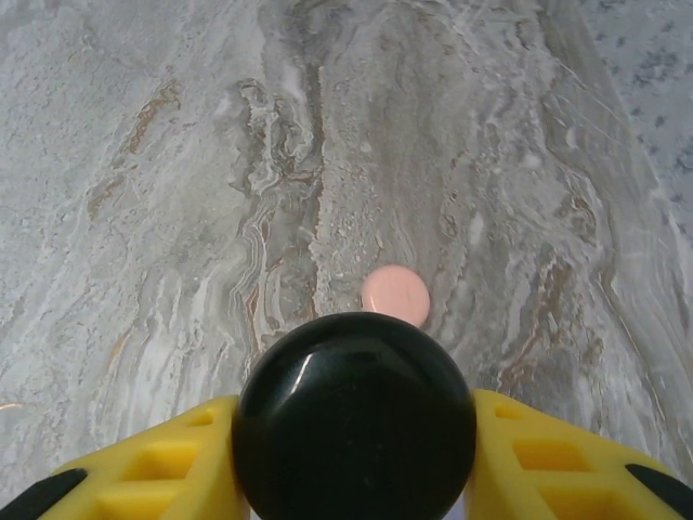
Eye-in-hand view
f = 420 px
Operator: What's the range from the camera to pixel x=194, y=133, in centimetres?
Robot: 30.5
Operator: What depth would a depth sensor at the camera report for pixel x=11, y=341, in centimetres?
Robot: 22.7
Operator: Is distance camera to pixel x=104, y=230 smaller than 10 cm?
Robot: no
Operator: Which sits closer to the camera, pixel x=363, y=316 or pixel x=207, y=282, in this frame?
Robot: pixel x=363, y=316
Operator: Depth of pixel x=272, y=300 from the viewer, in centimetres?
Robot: 27.9
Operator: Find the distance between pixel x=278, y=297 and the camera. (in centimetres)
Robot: 28.1
